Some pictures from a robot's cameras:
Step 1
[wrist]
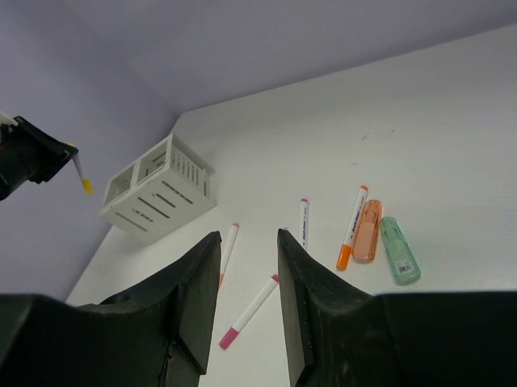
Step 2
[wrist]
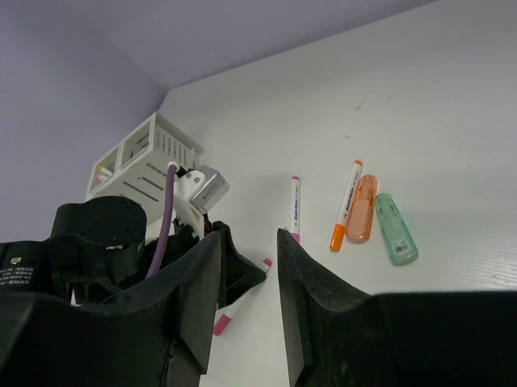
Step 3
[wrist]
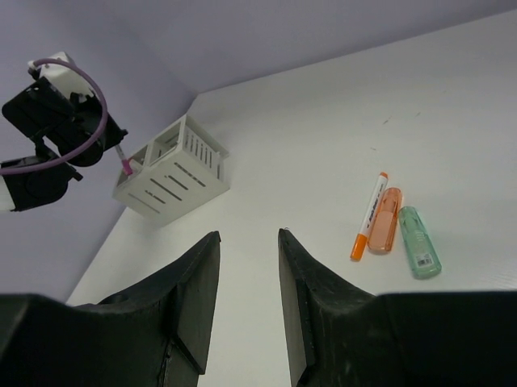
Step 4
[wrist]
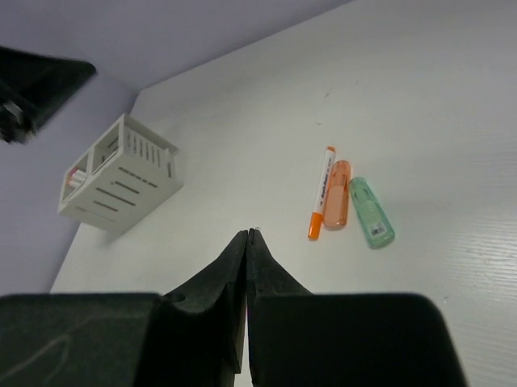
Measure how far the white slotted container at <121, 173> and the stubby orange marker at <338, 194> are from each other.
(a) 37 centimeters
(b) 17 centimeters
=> a
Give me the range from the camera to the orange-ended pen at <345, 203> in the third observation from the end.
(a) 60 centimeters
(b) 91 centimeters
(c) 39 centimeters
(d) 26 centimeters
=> c
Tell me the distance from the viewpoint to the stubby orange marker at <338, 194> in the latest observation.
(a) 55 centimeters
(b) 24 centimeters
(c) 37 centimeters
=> c
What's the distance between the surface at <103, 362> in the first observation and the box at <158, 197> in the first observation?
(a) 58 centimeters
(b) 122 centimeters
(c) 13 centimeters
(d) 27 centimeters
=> a
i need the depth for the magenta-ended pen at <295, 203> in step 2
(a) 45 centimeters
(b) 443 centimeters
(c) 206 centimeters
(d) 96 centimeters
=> a
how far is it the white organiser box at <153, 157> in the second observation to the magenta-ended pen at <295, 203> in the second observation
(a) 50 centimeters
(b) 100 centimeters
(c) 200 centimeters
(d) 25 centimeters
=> d
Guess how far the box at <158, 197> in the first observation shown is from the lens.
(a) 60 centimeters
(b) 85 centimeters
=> a
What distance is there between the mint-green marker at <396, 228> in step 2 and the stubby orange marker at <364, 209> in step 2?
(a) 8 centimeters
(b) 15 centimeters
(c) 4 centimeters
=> c
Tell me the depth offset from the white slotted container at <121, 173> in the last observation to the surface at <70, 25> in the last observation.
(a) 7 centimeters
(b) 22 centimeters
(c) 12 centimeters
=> b
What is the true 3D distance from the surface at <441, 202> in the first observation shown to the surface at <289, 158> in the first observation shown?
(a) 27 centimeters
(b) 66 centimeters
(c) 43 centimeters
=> a
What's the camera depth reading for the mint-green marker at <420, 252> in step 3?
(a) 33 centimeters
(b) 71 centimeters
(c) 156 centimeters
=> a
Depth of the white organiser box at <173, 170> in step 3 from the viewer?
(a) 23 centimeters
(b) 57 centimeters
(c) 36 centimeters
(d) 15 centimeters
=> b
